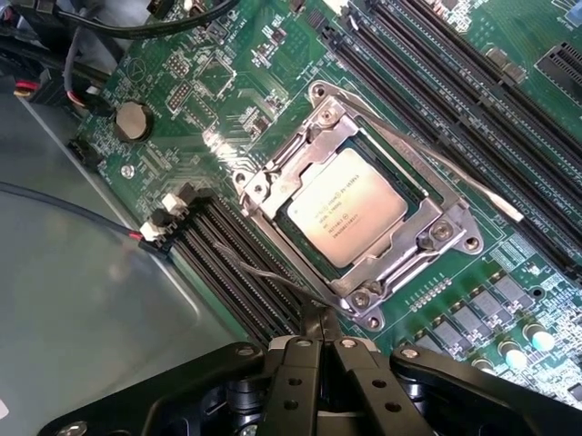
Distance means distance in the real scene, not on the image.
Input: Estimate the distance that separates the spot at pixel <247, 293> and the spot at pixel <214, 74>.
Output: ~112 millimetres
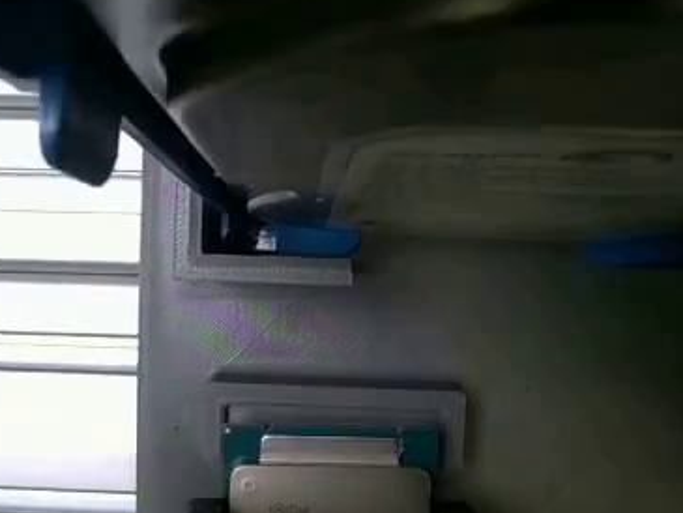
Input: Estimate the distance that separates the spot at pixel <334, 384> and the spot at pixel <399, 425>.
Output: ~18 millimetres
